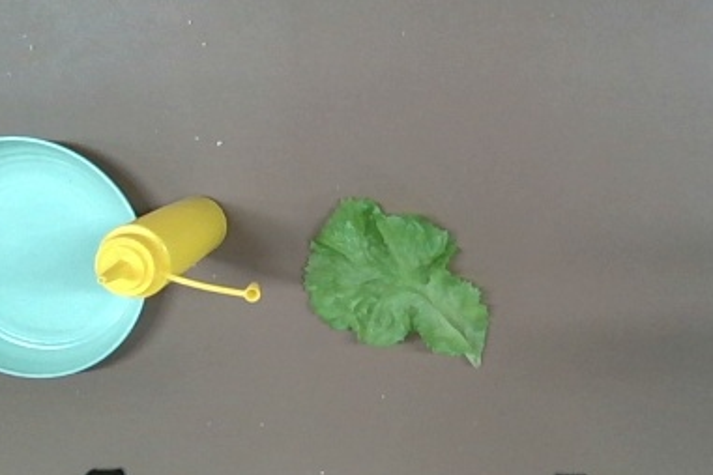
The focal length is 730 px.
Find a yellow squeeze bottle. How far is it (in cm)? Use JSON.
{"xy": [146, 253], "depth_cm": 44.2}
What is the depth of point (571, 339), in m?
0.59
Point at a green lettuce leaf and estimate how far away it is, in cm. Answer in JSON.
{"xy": [382, 285], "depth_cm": 57.8}
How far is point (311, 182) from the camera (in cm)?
57.7
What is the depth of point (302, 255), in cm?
58.9
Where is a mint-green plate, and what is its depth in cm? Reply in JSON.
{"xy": [8, 219], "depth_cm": 58.8}
